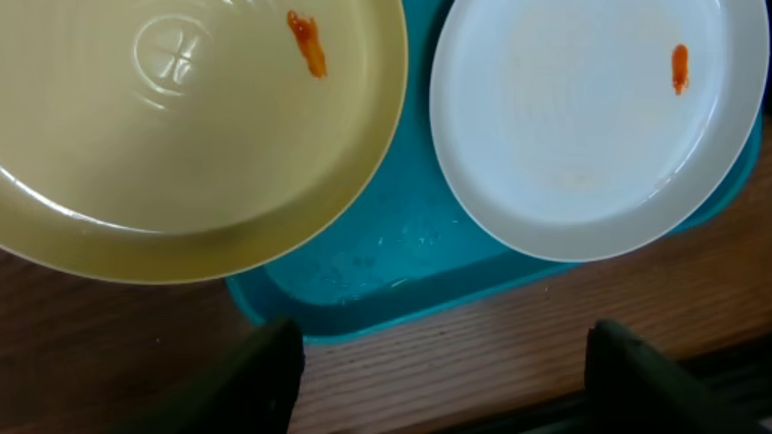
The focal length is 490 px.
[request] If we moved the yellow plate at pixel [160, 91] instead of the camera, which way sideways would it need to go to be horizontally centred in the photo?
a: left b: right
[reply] b
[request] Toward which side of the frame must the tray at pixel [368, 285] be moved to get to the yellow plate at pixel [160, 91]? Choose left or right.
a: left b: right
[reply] a
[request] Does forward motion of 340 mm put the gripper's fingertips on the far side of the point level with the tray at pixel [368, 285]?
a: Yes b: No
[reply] a
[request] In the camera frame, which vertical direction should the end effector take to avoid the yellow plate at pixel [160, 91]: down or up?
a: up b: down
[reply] b
